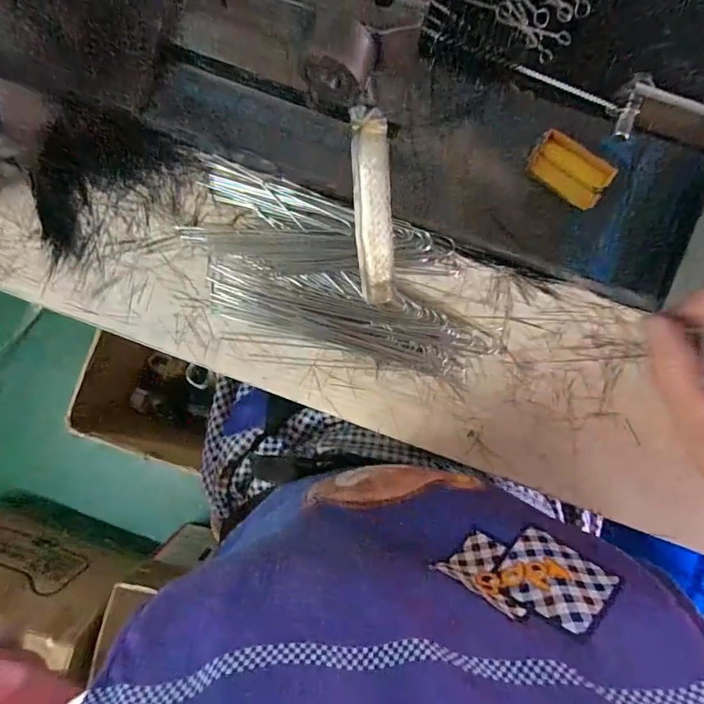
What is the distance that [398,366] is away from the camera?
0.368 m

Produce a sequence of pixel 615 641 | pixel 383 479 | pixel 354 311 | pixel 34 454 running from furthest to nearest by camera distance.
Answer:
pixel 34 454
pixel 354 311
pixel 383 479
pixel 615 641

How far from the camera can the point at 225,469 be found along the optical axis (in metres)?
0.434

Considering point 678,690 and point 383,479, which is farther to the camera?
point 383,479

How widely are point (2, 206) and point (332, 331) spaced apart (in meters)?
0.283

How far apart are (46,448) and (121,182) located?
1.081 metres

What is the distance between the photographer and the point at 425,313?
358 mm

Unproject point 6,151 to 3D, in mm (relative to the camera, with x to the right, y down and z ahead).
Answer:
(-228, -132, 306)

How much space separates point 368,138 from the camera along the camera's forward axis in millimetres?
219

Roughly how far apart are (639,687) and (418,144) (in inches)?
12.40

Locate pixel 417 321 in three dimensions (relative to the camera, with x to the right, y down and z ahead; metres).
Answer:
(0.050, -0.024, 0.358)

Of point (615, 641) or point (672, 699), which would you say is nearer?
point (672, 699)

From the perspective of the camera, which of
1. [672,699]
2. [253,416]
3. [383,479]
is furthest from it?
[253,416]

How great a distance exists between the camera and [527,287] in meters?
0.363

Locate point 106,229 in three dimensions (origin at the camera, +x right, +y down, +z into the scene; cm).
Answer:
(-19.6, -9.8, 37.1)

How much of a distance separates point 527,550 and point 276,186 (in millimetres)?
299

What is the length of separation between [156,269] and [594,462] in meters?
0.381

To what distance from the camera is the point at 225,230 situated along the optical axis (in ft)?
1.202

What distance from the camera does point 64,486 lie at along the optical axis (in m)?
1.212

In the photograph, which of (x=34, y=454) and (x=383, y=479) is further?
(x=34, y=454)

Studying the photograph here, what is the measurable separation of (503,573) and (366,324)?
0.649 ft

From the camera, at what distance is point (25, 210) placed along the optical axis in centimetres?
37.3

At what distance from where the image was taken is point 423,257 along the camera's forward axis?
1.163 ft
